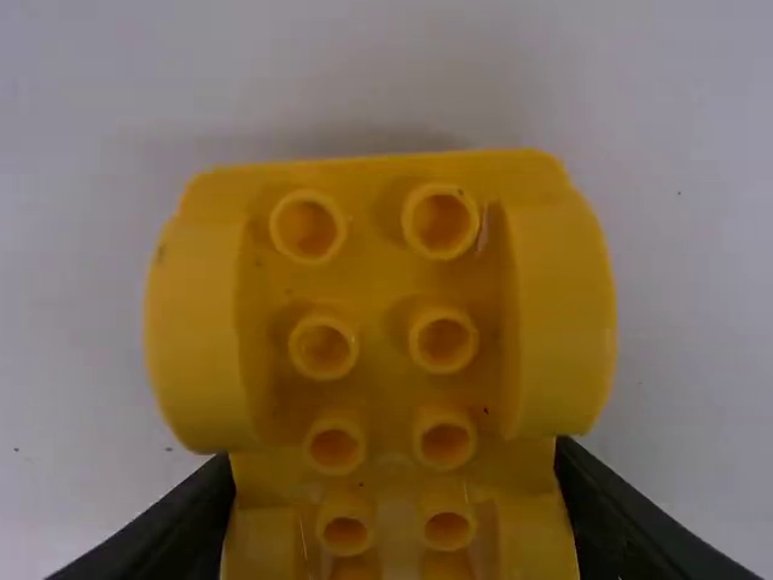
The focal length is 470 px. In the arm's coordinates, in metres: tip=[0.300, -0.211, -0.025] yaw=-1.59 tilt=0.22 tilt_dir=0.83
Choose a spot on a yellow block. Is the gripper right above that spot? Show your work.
Yellow block: at (379, 277)
Where the gripper would land: (399, 465)
Offset right in the picture ~ 0.001 m
Offset up in the picture ~ 0.045 m
Picture right, in the arm's axes = (cos(yaw), sin(yaw)) = (cos(-1.59), sin(-1.59)) = (-0.019, -1.000)
Picture up, in the arm's axes = (-sin(yaw), cos(yaw)) = (1.000, -0.019)
Move = offset right * picture right + offset up * picture up = 0.001 * (-0.019, -1.000) + 0.045 * (1.000, -0.019) = (0.045, -0.002) m
Goal = tip + move = (0.300, -0.211) + (0.045, -0.002) = (0.345, -0.213) m
Distance to move = sqrt(0.045**2 + (-0.002)**2) = 0.045 m
Lined up (within 0.02 m)? 0.045 >= 0.02, so no
